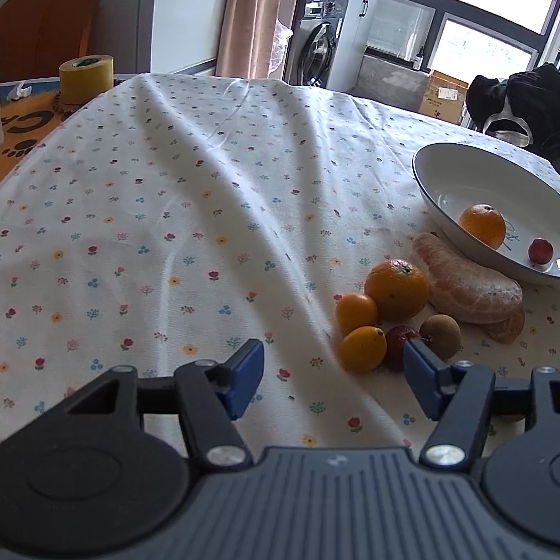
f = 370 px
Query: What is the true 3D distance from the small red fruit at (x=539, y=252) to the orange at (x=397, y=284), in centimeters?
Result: 17.2 cm
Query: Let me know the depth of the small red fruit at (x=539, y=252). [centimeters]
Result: 30.3 cm
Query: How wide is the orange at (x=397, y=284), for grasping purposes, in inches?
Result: 1.4 in
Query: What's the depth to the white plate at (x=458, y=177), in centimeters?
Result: 37.7 cm
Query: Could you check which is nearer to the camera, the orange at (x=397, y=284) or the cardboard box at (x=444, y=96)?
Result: the orange
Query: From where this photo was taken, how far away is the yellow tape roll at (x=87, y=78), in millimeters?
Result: 362 mm
